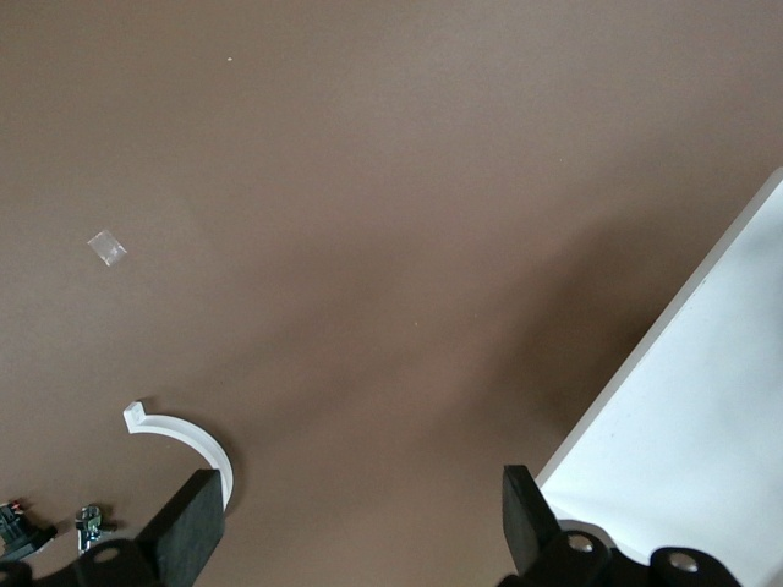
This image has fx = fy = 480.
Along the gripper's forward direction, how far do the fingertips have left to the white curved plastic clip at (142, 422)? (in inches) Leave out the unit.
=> 12.8
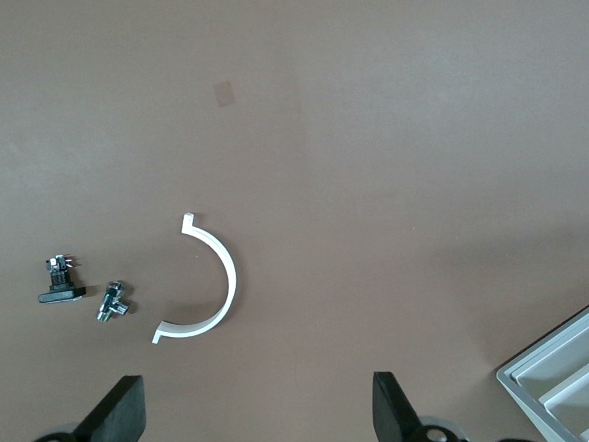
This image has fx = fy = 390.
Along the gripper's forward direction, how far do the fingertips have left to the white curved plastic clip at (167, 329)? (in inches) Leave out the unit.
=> 14.9
